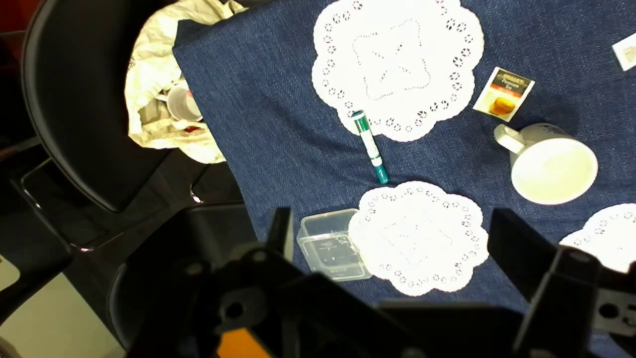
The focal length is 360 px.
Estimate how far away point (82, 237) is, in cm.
188.2
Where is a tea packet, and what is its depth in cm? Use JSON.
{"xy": [504, 95], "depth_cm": 52.1}
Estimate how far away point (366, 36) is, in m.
0.531
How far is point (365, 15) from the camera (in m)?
0.518
